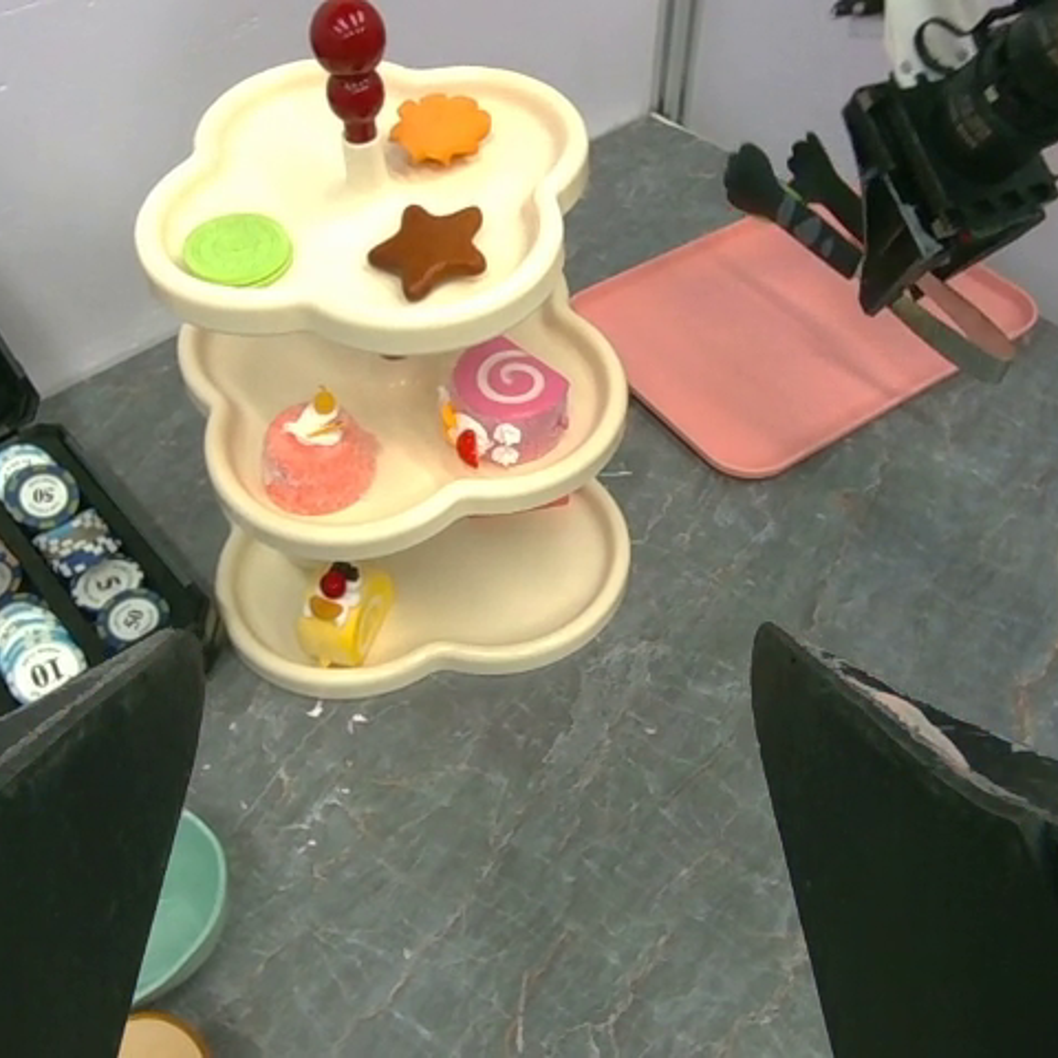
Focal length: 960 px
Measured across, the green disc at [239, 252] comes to 4.4 centimeters.
